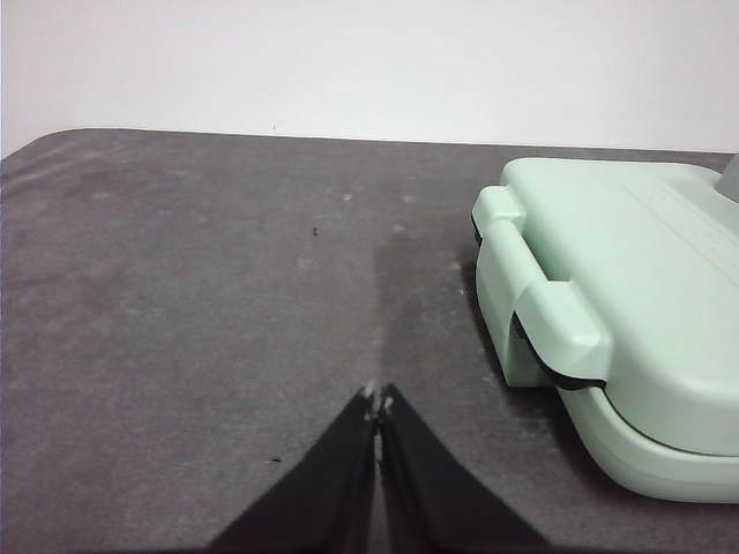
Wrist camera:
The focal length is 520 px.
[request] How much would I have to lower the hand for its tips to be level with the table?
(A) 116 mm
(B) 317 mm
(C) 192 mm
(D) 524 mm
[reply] A
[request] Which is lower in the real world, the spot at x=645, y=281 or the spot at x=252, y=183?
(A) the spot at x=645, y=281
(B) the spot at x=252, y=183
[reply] B
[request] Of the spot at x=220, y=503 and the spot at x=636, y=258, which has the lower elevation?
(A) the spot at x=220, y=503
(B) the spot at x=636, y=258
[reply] A
